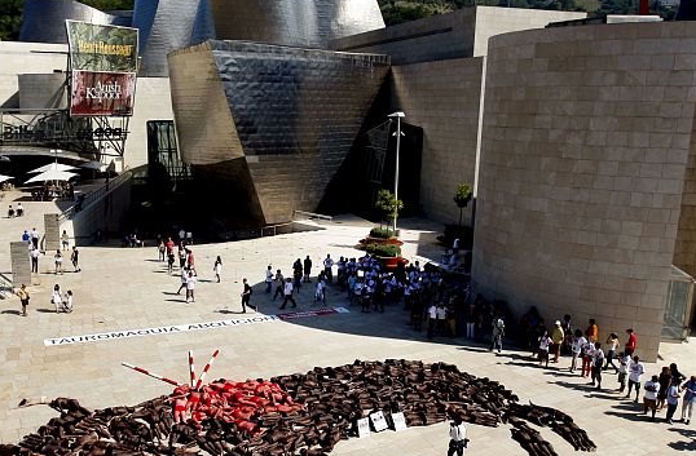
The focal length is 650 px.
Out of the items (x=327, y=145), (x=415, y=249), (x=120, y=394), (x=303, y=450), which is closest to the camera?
(x=303, y=450)

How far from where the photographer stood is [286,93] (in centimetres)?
3648

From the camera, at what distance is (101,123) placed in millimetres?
47002

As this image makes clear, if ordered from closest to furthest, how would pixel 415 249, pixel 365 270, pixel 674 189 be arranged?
pixel 674 189
pixel 365 270
pixel 415 249

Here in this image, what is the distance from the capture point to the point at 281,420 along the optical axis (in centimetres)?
1393

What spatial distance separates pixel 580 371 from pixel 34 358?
15.2m

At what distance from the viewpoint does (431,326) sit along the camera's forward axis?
20.5 m

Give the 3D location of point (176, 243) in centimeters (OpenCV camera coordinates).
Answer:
(-1004, 91, 3752)

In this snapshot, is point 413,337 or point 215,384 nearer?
point 215,384

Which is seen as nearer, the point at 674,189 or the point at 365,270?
the point at 674,189

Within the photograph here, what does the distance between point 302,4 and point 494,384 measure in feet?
136

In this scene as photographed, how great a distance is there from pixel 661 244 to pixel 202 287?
16254 millimetres

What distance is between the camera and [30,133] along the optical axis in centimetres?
4397

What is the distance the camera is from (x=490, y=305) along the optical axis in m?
21.6

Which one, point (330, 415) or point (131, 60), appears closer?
point (330, 415)

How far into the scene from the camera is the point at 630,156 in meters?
18.6

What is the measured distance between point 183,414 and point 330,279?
42.9 ft

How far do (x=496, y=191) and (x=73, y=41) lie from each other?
28427mm

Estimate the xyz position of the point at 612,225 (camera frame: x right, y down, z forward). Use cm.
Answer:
(750, -6, 1900)

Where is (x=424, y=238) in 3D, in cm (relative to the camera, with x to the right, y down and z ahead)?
(406, 56, 3490)

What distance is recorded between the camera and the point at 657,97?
719 inches

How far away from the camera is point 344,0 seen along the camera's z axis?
55323mm

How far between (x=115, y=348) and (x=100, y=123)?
103 feet
